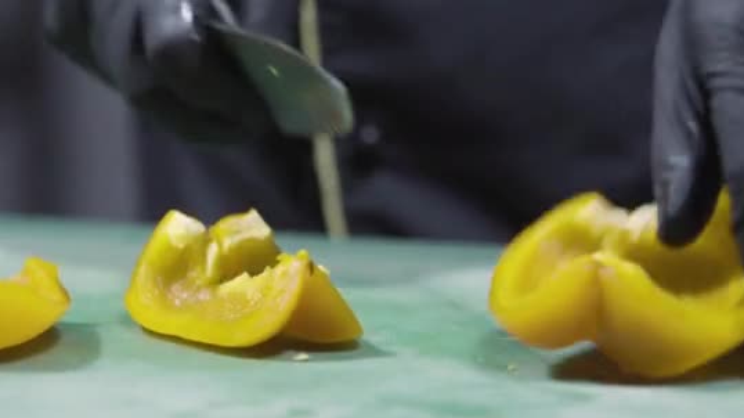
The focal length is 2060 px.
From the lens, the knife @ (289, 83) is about 84.0 centimeters away.
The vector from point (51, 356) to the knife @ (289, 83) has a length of 17.9 centimeters.
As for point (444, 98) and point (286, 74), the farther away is point (444, 98).
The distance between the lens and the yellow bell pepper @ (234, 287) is 74.9 centimeters.
